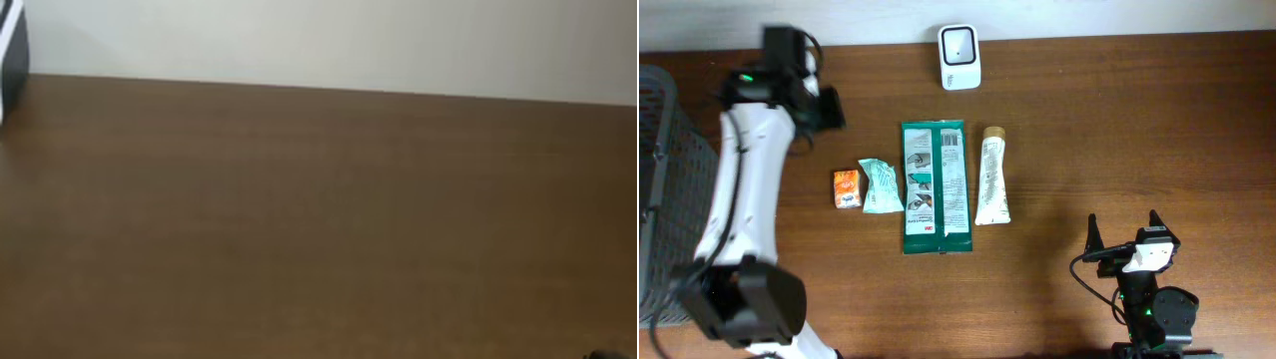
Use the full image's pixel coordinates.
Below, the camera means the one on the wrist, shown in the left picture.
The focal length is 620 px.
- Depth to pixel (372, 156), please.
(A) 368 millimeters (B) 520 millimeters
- B
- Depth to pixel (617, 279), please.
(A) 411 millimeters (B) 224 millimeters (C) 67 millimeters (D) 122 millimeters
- A
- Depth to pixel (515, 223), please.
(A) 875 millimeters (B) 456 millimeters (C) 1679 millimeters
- B
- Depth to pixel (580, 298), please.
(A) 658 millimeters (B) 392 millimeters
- B
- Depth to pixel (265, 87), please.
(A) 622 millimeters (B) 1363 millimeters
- A
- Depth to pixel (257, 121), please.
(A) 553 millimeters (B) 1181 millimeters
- A
